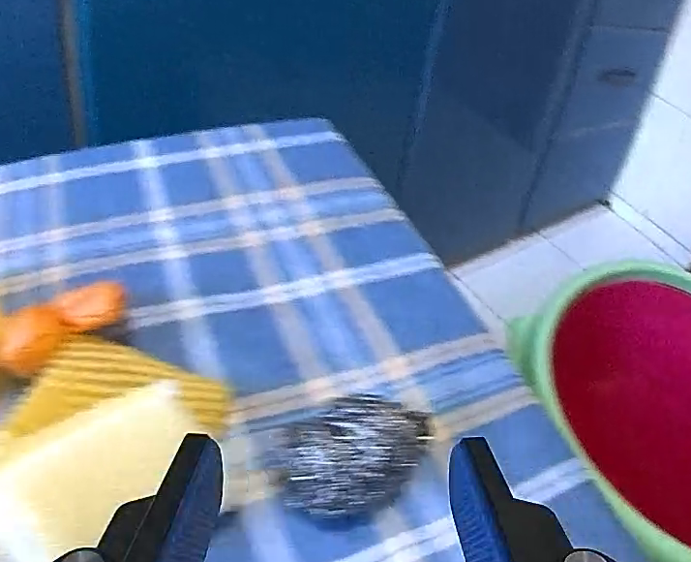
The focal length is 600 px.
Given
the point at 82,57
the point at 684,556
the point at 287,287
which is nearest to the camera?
the point at 684,556

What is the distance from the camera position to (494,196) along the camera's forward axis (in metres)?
1.102

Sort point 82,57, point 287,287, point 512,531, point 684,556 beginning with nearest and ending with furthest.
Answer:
point 512,531 < point 684,556 < point 287,287 < point 82,57

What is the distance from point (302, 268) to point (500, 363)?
0.396 feet

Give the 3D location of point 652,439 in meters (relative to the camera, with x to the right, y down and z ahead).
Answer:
(0.272, 0.139, 0.466)

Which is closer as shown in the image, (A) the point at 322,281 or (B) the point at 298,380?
(B) the point at 298,380

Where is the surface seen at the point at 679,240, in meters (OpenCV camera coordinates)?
(0.837, -0.105, 1.328)

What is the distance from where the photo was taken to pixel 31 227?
33.2 centimetres

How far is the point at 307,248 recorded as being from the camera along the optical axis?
349 millimetres

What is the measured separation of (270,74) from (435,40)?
253mm

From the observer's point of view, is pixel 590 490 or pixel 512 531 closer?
pixel 512 531

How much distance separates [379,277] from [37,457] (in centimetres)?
21.6

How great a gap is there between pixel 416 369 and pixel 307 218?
12.9 cm

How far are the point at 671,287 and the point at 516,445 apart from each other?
0.225 meters

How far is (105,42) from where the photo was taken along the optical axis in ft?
1.672

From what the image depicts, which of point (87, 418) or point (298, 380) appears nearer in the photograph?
point (87, 418)

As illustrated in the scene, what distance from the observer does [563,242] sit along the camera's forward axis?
1321 mm

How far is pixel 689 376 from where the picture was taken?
0.425m

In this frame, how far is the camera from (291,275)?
329 mm

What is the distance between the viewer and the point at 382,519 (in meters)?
0.230

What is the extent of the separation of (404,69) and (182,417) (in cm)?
66.2

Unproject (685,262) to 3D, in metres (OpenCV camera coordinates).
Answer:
(0.851, -0.051, 1.324)

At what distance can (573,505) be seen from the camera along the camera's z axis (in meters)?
0.241
